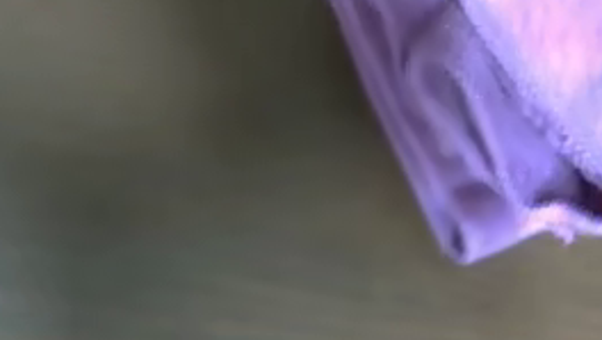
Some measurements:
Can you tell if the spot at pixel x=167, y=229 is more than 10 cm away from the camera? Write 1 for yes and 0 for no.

1

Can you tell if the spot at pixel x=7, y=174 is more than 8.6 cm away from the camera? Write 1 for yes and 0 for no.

1

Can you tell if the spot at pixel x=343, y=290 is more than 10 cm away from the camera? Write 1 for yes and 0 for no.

1

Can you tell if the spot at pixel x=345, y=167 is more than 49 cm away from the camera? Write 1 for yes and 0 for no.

0

